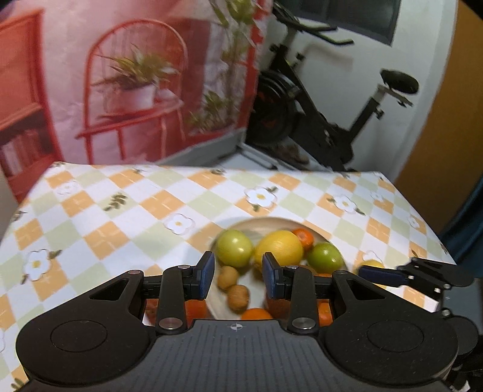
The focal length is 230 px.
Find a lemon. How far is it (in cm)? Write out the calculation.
Position in the image: (284, 244)
Opposite edges: (254, 252), (301, 245)
Size in pixels = √((301 − 254)² + (252 − 245)²) = 48 px
True size ≈ 5.8 cm
Distance = focal length × true size ÷ size in pixels = 230 × 5.8 ÷ 48 = 27.8 cm
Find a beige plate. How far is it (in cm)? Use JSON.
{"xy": [257, 228], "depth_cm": 32.5}
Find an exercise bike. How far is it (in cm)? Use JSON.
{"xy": [275, 118], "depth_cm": 129.0}
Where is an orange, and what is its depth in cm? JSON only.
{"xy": [255, 313], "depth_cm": 21.3}
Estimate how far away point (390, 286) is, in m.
0.191
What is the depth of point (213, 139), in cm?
116.4
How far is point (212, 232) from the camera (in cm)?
33.4
